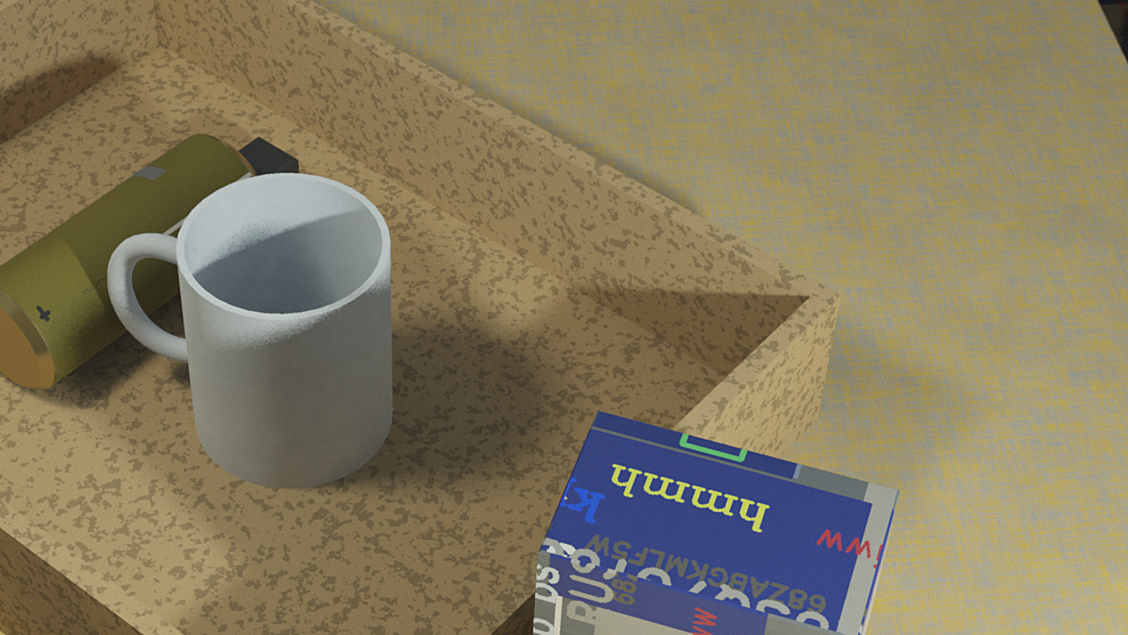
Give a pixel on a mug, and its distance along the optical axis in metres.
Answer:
(272, 367), 0.854 metres

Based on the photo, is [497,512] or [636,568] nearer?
[636,568]

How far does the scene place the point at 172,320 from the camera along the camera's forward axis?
0.97m

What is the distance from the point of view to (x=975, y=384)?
96.9cm

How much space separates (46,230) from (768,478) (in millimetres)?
436

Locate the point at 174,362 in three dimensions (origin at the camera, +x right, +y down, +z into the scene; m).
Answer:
(-0.168, 0.019, 0.953)

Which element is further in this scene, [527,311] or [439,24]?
[439,24]

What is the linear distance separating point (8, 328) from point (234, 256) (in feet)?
0.32

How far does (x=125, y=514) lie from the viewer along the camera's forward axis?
893mm

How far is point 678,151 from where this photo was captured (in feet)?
3.51

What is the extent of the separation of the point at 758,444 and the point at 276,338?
0.668ft

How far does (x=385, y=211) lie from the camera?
3.364 ft

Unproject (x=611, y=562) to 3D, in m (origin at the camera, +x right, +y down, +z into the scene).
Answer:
(0.015, 0.075, 0.677)

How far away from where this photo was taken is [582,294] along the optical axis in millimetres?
993

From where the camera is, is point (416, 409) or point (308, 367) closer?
point (308, 367)

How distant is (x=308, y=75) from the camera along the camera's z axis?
40.78 inches

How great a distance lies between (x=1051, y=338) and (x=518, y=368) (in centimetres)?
24.1

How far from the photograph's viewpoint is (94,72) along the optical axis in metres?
1.08
